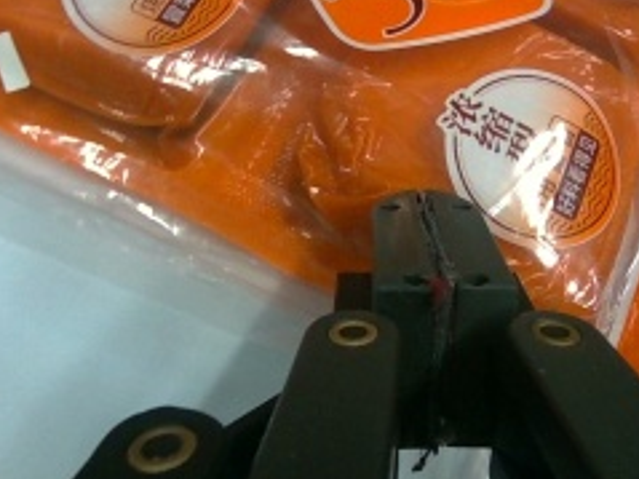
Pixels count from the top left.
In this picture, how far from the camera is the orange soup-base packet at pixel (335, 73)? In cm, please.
9.6 cm

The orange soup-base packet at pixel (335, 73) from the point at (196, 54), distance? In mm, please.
29 mm

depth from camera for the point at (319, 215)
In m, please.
0.095 m

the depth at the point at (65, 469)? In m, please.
0.104 m

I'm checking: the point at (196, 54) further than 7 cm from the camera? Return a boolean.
true

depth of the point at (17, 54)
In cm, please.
11.1 cm

